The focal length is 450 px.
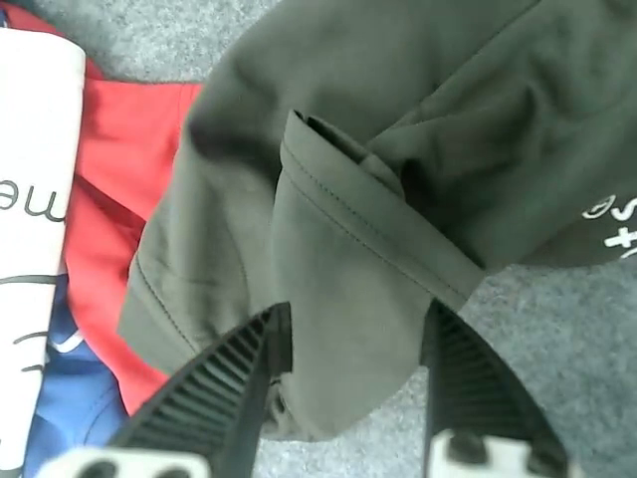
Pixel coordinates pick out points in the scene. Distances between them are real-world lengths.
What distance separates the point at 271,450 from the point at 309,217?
124 millimetres

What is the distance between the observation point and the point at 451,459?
0.07 meters

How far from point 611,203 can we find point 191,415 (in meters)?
0.17

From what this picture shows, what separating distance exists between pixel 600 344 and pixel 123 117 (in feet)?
0.76

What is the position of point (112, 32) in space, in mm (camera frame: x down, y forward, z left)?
(-100, 218, 98)

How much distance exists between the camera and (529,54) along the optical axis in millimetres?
176

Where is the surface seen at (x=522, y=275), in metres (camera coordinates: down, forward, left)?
(0.015, 0.192, -0.087)

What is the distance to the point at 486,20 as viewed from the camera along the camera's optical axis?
7.08 inches

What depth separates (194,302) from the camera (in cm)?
17.8

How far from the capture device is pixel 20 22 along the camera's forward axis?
0.670 ft

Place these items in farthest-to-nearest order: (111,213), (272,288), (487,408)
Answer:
1. (111,213)
2. (272,288)
3. (487,408)

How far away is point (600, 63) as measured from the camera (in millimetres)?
170

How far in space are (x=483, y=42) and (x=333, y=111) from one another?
65 millimetres

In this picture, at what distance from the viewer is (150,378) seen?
0.628ft

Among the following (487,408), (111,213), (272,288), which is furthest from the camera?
(111,213)

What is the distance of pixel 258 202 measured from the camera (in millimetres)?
183

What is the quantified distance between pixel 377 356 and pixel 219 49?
6.04 inches

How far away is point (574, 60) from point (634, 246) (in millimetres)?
76

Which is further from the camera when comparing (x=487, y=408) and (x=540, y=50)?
(x=540, y=50)

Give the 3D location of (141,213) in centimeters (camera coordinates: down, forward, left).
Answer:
(-1.2, 20.6, 8.0)

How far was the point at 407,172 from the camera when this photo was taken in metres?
0.18

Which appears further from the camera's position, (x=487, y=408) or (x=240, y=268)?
(x=240, y=268)

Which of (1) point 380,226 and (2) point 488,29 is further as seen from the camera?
(2) point 488,29
